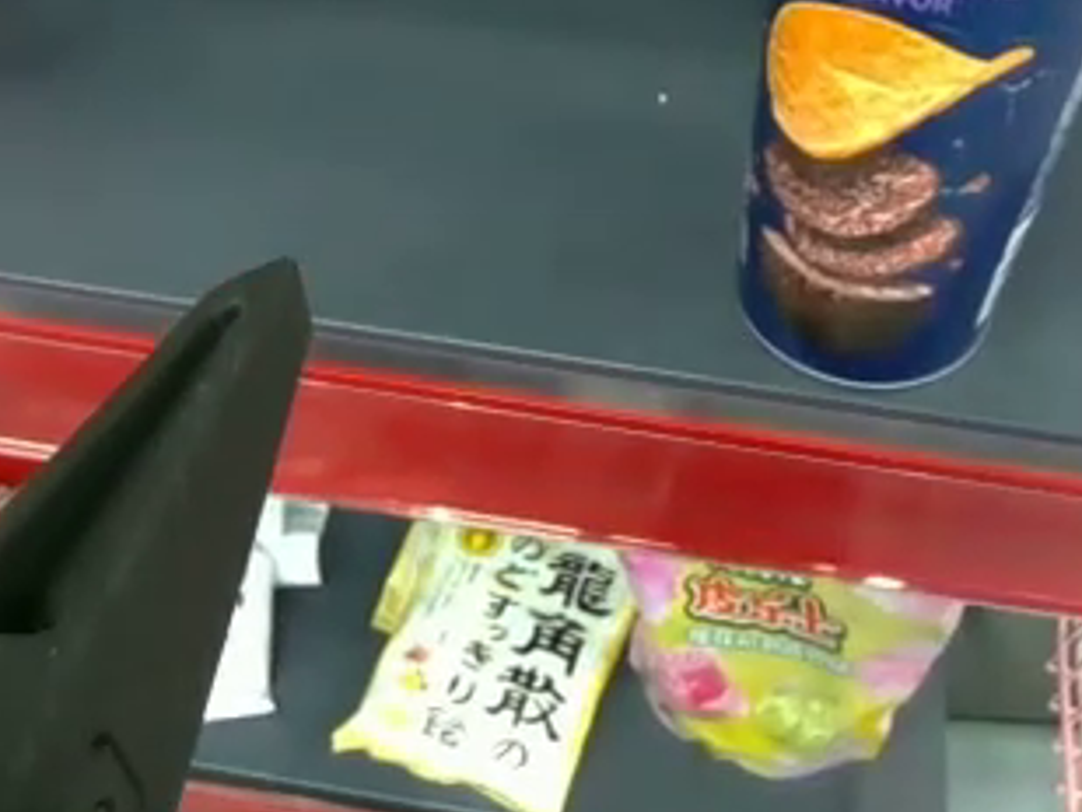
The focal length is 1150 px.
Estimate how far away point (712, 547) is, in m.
0.302
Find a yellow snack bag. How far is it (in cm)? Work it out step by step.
Pixel: (779, 656)
Endpoints: (631, 652), (911, 694)
Apparent size = √((911 - 631)² + (694 - 652)²) = 283 px
Actual size ≈ 15.3 cm
Distance from the camera = focal length × actual size / apparent size = 1150 × 15.3 / 283 = 62.2 cm
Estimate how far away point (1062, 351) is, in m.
0.302
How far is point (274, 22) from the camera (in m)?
0.374
